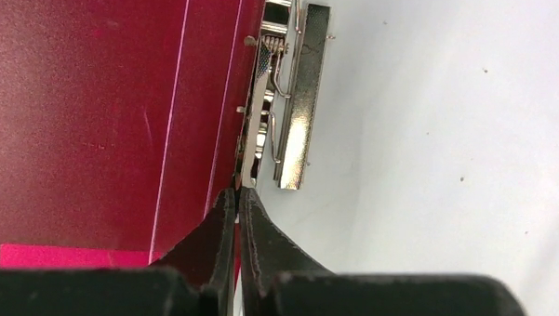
What's the distance from my viewpoint to the spot at pixel <283, 52>? Answer: Around 0.133 m.
Quick one: depth of the white sheet located at <481, 111>? Answer: Around 0.170 m.
Could you estimate how far the metal clip located at <285, 66> is from the camera? Answer: Around 0.136 m.
In terms of depth, which comes first from the camera: the spot at pixel <153, 18> or the spot at pixel <382, 5>? Answer: The spot at pixel <153, 18>.
Does the spot at pixel <178, 18> sit beyond the 0.08 m mark from the camera? Answer yes or no. Answer: Yes.
Measure how far the metal clip located at <285, 66> and the white sheet located at <481, 111> are from each other. Answer: Around 0.087 m.
Can you estimate how far the spot at pixel <15, 117> is from the spot at pixel <382, 5>? Answer: Around 0.128 m.
